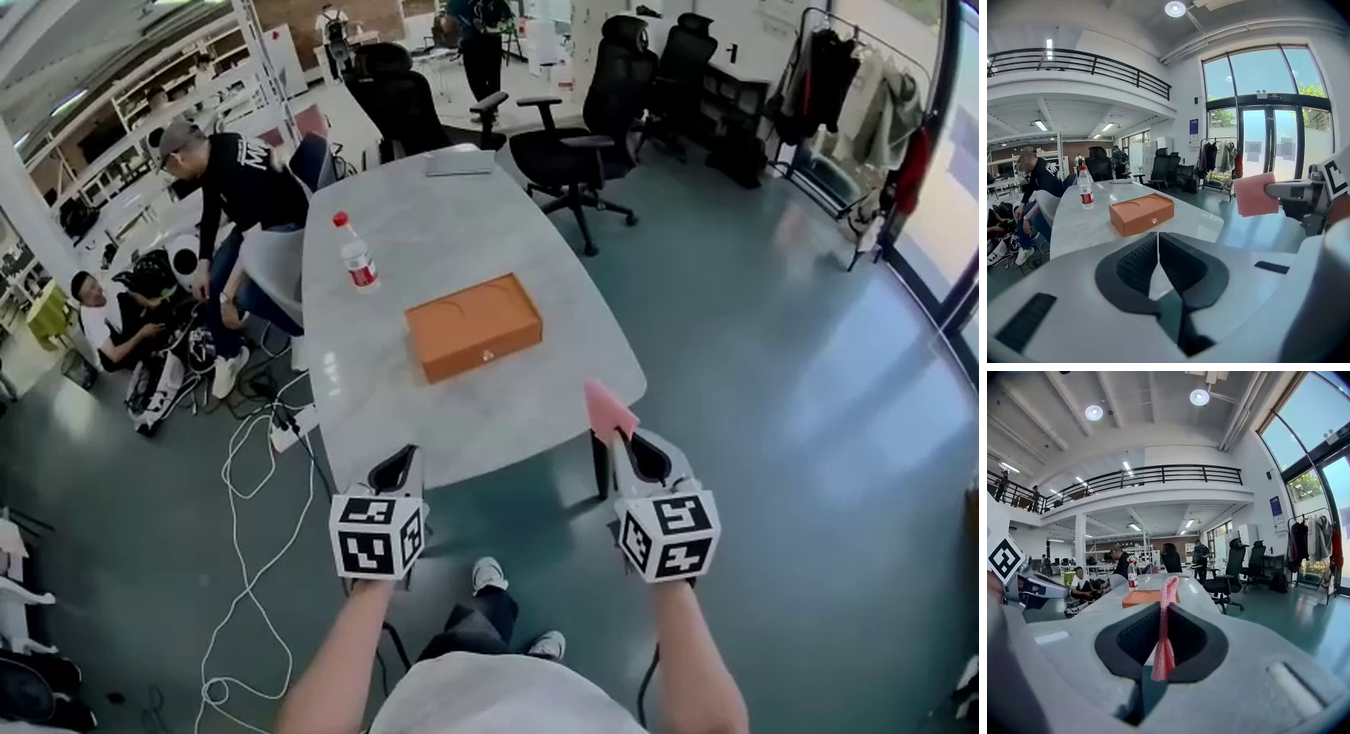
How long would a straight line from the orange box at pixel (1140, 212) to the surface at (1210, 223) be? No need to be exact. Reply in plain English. Straight line: 12 in.
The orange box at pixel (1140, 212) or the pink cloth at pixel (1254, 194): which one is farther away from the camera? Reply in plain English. The orange box is farther.
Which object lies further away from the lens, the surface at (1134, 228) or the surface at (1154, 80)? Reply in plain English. That would be the surface at (1154, 80).
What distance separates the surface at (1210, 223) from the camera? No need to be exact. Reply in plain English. Looks like 17 in.
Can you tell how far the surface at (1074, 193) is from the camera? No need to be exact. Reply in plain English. 26 in or so.
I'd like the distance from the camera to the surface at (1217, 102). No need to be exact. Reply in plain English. Close to 105 in.
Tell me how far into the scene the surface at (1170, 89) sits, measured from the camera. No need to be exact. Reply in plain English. 129 in.
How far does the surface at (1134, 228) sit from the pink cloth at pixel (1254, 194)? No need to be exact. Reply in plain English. Approximately 14 in.
